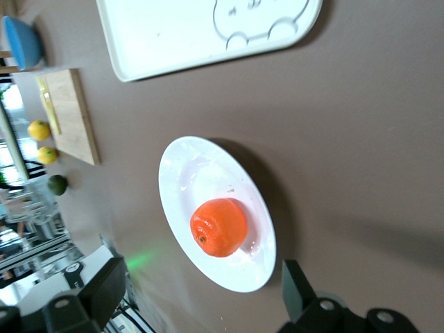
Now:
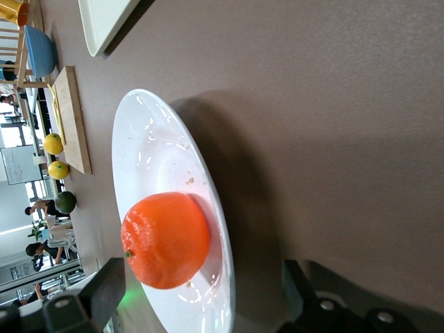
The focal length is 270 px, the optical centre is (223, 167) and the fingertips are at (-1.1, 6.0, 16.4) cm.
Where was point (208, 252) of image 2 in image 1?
[246, 235]
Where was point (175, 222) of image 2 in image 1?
[231, 219]
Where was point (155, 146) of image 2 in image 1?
[197, 165]
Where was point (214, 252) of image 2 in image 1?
[250, 234]
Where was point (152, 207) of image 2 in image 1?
[216, 211]
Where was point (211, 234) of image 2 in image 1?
[248, 223]
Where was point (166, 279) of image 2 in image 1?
[226, 252]
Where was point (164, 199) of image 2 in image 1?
[222, 205]
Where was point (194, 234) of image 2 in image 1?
[241, 225]
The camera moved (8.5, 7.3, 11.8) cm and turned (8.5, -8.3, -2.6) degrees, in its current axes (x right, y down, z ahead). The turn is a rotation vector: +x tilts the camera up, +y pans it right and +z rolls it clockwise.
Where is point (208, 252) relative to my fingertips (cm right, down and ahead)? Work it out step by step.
Same point in image 1: (246, 235)
Lens distortion: small
Without the rotation = (246, 235) rotated by (-8.5, 8.3, 2.6) degrees = (284, 284)
Parallax in x = 284 − 208 = 76 px
Pixels from centre = 284 − 223 = 61 px
Depth = (focal length × move right − pixels from centre × move ahead) / parallax = (270 × 8.5 − 61 × 11.8) / 76 = (2295 − 719.8) / 76 = 1575.2 / 76 = 20.7 cm
Right of the camera = (x − centre x) × depth / focal length = (208 − 223) × 20.7 / 270 = -1.1 cm
Down from the camera = (y − centre y) × depth / focal length = (252 − 167) × 20.7 / 270 = 6.5 cm
From the fingertips = (right, down, depth) − fingertips = (-1.1, 6.5, 20.7) − (-1.1, 6.0, 16.4) = (0.0, 0.5, 4.3) cm
Between the fingers? no
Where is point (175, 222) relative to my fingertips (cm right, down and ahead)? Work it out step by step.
Same point in image 1: (231, 219)
Lens distortion: small
Without the rotation = (231, 219) rotated by (-8.5, 8.3, 2.6) degrees = (268, 265)
Parallax in x = 268 − 175 = 93 px
Pixels from centre = 268 − 223 = 45 px
Depth = (focal length × move right − pixels from centre × move ahead) / parallax = (270 × 8.5 − 45 × 11.8) / 93 = (2295 − 531) / 93 = 1764 / 93 = 19.0 cm
Right of the camera = (x − centre x) × depth / focal length = (175 − 223) × 19.0 / 270 = -3.4 cm
Down from the camera = (y − centre y) × depth / focal length = (222 − 167) × 19.0 / 270 = 3.9 cm
From the fingertips = (right, down, depth) − fingertips = (-3.4, 3.9, 19.0) − (-1.1, 6.0, 16.4) = (-2.3, -2.1, 2.6) cm
Between the fingers? no
